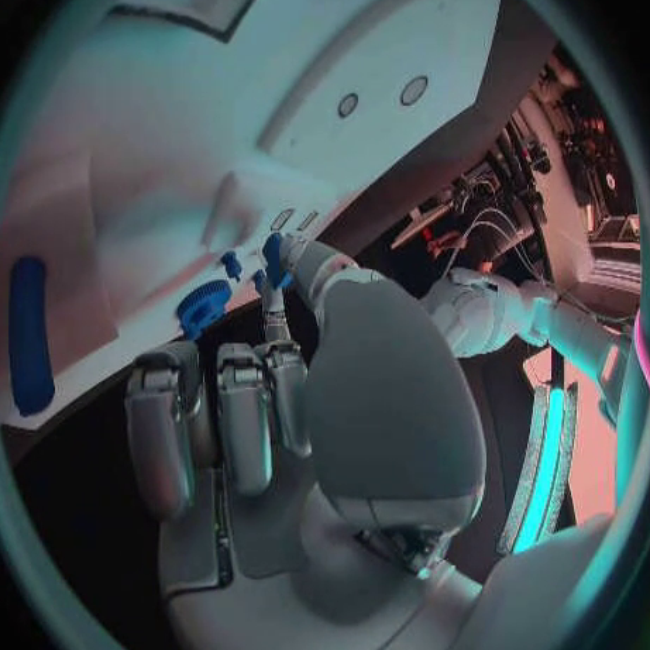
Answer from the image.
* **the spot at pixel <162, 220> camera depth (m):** 0.067
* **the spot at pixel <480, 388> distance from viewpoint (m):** 1.738
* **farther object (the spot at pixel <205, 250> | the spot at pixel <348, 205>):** spot at pixel <348, 205>
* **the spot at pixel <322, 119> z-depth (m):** 0.073
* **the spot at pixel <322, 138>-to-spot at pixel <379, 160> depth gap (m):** 0.057
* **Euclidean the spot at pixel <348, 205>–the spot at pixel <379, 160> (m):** 0.077
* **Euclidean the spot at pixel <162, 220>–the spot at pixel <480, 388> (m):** 2.596
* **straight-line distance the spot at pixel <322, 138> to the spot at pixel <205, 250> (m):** 0.098
